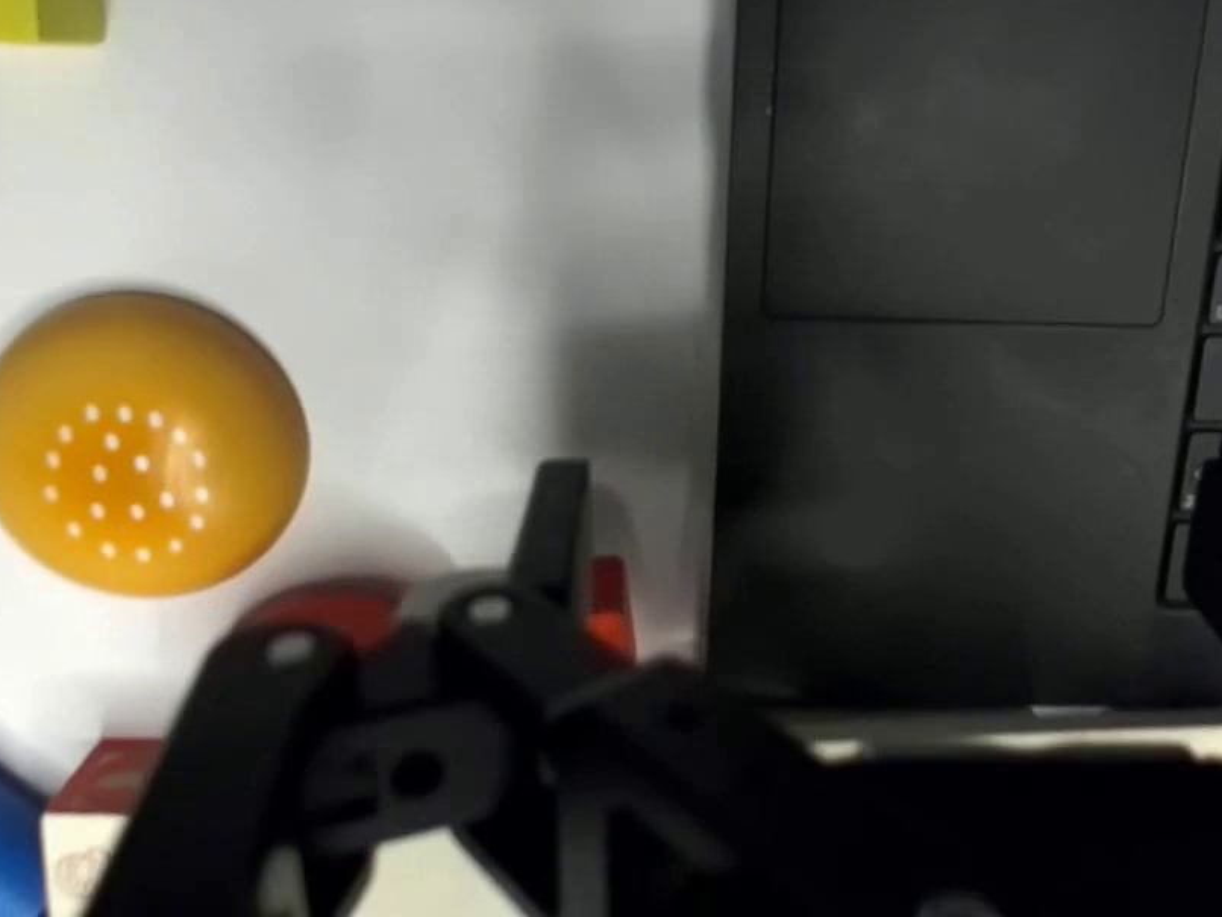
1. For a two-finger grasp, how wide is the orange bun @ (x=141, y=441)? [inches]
2.7
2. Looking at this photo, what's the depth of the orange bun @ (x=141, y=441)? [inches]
9.2
